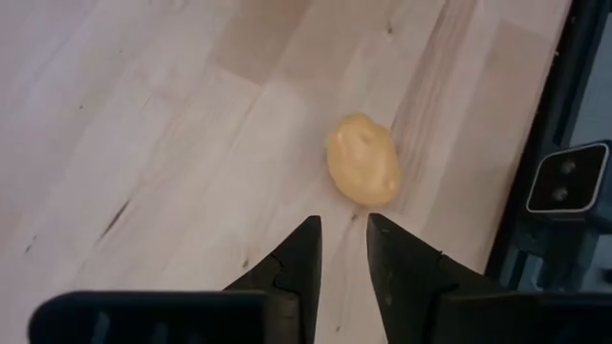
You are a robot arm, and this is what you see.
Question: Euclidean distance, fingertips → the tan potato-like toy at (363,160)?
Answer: approx. 8.0 cm

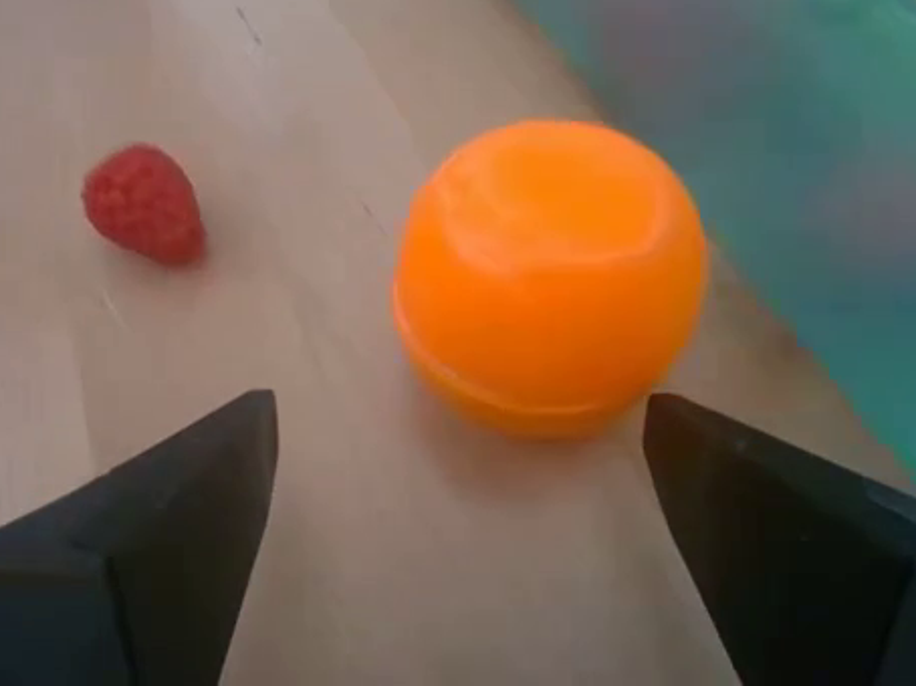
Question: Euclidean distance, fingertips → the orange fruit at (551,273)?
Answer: approx. 3.0 cm

